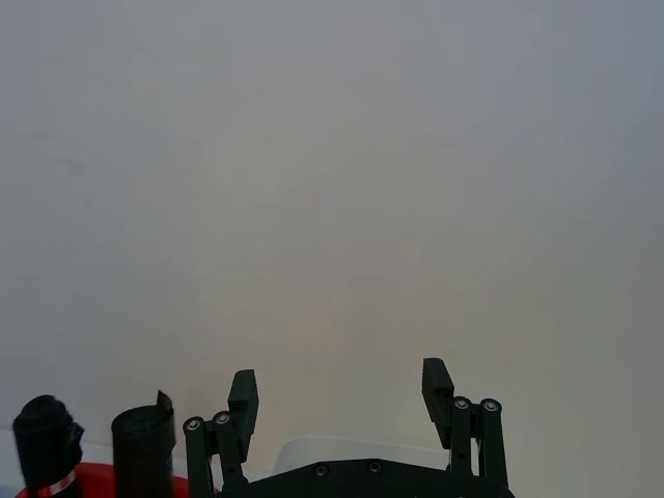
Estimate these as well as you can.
Input: Where along the depth axis is the point at [659, 332], counting from the camera? Round it.
Output: 39 cm
Input: Where along the depth axis is the point at [88, 284], counting from the camera? Round it.
Output: 46 cm
Input: camera distance: the point at [118, 34] less than the point at [283, 397]? (yes/no)
Output: yes
Input: camera to the point at [590, 17] distance pls
Round it.
Output: 32 cm
Input: how far away is the point at [590, 17] from the point at [88, 284]
Round it.
Output: 55 cm
Input: Estimate the true distance between the point at [283, 397] and the point at [134, 174]. Round it.
Output: 29 cm
